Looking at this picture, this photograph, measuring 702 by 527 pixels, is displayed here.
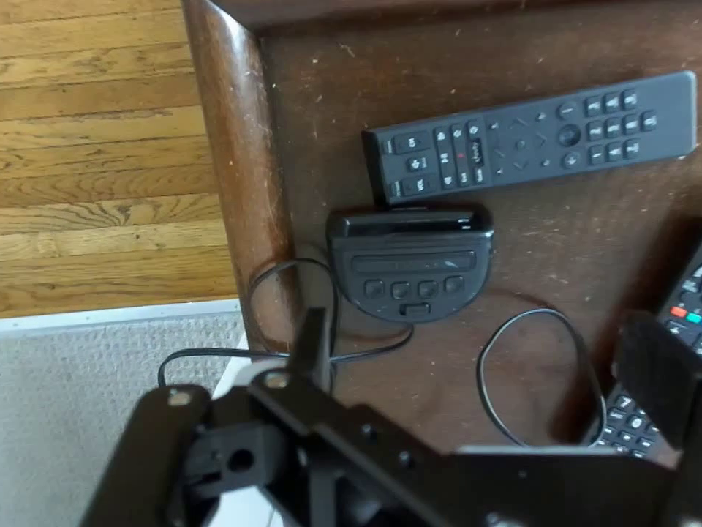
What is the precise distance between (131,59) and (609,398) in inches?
36.55

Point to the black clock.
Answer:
(412, 271)

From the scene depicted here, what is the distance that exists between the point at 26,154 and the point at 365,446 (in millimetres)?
1129

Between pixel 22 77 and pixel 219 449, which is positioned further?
pixel 22 77

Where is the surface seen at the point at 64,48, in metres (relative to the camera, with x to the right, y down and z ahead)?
(-0.496, -0.373, 0.951)

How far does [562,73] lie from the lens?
0.995 feet

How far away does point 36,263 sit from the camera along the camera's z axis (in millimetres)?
1084

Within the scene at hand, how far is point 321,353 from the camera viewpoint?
13.3 centimetres

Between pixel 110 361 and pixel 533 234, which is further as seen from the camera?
pixel 110 361

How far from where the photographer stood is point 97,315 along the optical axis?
1108 mm

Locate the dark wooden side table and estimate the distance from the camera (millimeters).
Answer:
(556, 241), 339 millimeters

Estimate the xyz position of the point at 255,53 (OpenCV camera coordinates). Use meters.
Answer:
(-0.054, -0.118, 0.304)

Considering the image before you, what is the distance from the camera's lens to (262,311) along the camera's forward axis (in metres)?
0.333

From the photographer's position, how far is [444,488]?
0.075 m

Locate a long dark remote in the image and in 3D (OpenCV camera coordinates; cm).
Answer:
[534, 135], at (10.2, -7.1, 29.5)

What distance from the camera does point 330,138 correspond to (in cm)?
32.3

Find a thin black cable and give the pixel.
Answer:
[519,315]

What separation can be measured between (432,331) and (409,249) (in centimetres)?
8.9

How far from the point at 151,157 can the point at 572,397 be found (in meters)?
0.867

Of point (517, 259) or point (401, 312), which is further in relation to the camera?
point (517, 259)

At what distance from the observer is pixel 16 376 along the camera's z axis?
3.786ft
